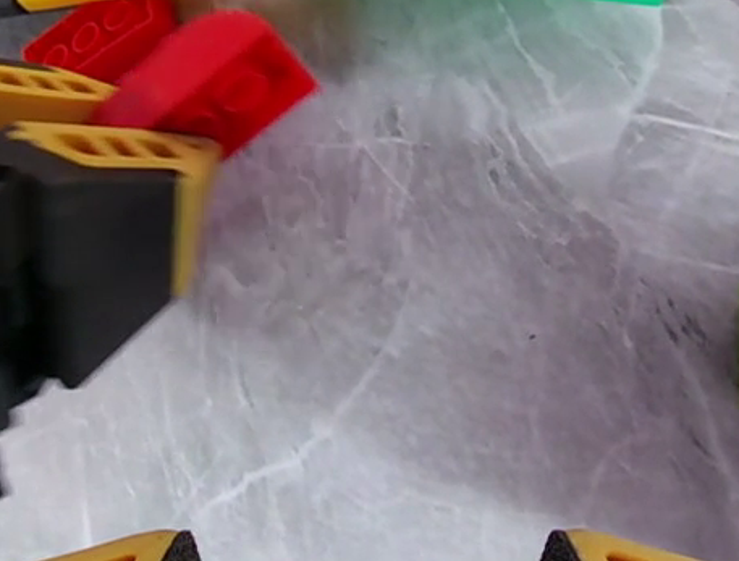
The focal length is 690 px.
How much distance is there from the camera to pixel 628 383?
16.7 cm

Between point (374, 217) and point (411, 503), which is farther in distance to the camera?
point (374, 217)

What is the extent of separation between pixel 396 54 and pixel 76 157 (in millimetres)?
117

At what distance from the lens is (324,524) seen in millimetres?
185

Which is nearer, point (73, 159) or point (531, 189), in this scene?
point (73, 159)

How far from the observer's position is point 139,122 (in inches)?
6.20

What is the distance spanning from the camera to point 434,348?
7.30 inches

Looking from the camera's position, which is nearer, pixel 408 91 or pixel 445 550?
pixel 445 550

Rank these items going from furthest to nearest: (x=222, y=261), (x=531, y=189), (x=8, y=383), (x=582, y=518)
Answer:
(x=222, y=261) > (x=531, y=189) > (x=582, y=518) > (x=8, y=383)

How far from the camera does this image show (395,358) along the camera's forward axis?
188mm

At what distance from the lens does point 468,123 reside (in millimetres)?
196

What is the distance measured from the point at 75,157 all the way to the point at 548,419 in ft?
0.43

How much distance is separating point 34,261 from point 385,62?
129mm

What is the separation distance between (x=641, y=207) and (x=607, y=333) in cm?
3.6

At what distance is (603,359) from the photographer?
0.17 m

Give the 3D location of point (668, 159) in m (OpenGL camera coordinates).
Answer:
(0.083, 0.032, -0.174)

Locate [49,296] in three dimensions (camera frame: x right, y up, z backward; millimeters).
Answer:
(-67, -4, -132)

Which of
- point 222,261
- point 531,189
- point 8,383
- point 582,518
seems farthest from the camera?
point 222,261

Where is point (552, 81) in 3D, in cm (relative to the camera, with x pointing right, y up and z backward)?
(5.4, 5.8, -19.0)

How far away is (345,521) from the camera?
18.3 centimetres

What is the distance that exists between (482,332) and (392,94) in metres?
0.08

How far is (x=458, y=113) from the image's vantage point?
19.8 cm

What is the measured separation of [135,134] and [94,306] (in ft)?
0.13
